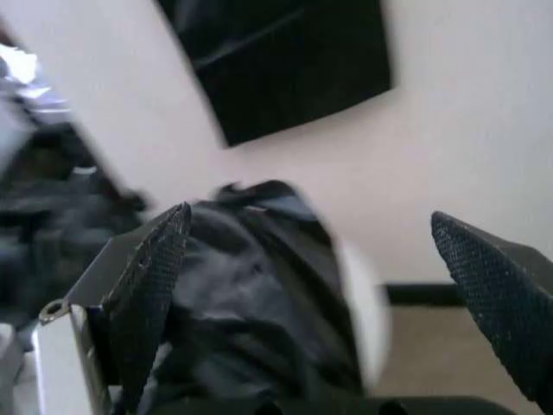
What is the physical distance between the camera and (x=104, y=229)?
2.307 feet

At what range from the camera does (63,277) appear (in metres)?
0.603

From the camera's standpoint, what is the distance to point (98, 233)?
686mm

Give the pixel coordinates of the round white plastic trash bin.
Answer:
(366, 315)

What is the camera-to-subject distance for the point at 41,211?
0.654 metres

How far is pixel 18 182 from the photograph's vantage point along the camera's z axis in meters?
0.716

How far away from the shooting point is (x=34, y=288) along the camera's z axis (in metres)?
0.577

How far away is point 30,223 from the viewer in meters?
0.632

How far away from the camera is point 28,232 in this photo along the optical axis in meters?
0.622
